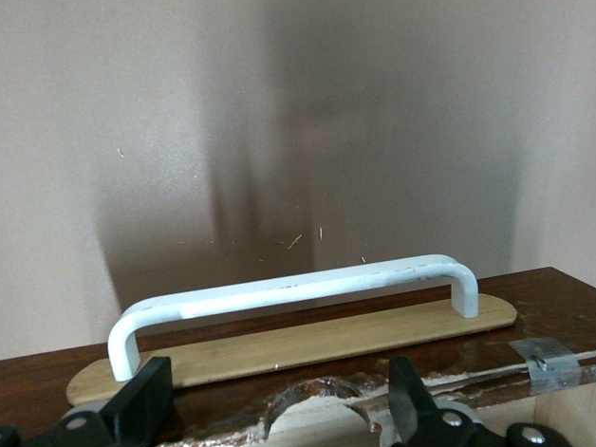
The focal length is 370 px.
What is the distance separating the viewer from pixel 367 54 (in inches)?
10.88

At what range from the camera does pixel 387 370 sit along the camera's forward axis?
157 mm

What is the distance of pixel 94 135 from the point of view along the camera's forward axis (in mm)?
268

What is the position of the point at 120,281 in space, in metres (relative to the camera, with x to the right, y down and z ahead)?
(-0.147, 0.048, 0.303)

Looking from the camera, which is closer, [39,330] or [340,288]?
[340,288]

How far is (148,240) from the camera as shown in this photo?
0.296 metres

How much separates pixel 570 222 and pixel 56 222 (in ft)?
1.470

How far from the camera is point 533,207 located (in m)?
0.332

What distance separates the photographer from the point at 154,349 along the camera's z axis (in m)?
0.177

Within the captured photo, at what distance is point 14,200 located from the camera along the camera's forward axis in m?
0.274

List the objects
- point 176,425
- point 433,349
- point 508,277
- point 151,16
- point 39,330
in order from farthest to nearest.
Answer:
point 39,330 → point 151,16 → point 508,277 → point 433,349 → point 176,425

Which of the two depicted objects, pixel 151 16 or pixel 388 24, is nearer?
pixel 151 16

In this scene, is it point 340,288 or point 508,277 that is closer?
point 340,288

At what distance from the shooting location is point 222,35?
261 mm

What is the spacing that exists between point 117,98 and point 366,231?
21.9 centimetres

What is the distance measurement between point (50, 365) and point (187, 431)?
0.094 meters

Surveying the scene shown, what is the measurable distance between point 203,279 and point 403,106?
0.217 m

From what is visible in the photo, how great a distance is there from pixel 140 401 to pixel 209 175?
0.191m

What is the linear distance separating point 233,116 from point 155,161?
0.226ft

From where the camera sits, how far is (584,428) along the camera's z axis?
0.204m

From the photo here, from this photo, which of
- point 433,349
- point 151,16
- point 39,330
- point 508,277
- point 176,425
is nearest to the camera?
point 176,425

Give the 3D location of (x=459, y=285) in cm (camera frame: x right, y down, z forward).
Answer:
(7.7, 2.9, 17.3)

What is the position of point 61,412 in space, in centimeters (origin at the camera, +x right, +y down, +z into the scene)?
(-10.0, 8.0, 15.4)
